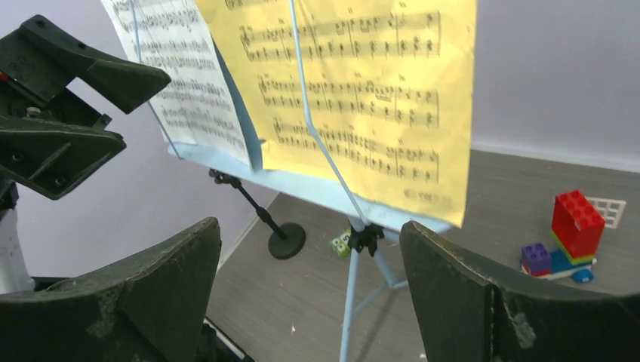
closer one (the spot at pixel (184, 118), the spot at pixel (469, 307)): The spot at pixel (469, 307).
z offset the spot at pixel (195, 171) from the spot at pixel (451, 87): 73.3cm.
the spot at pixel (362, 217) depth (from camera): 25.4cm.
